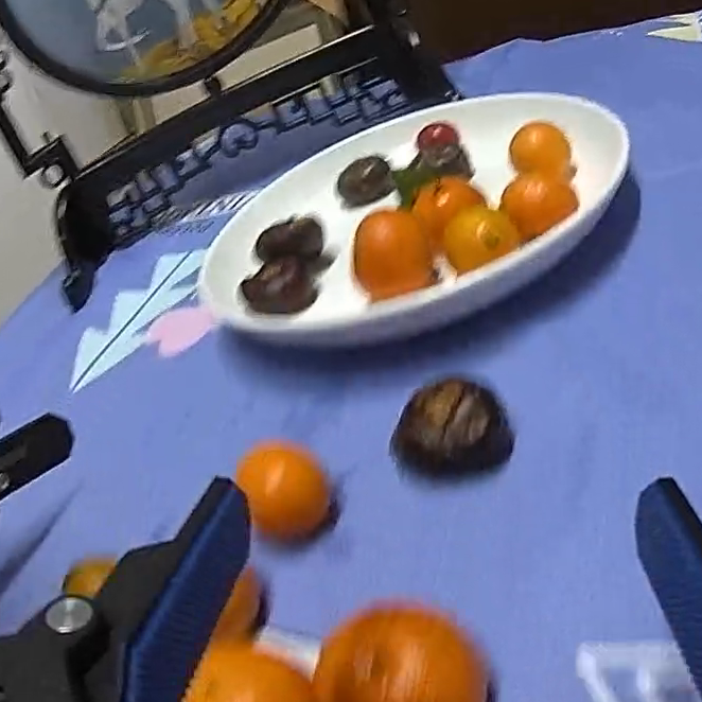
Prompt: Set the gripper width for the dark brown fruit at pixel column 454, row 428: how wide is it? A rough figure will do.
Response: About 4 centimetres

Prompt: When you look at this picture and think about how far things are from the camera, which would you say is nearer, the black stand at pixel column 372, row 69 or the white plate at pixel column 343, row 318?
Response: The white plate

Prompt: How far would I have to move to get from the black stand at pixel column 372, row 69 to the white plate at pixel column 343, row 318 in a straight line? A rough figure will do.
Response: About 36 centimetres

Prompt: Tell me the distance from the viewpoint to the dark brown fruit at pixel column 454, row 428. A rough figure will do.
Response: About 22 centimetres

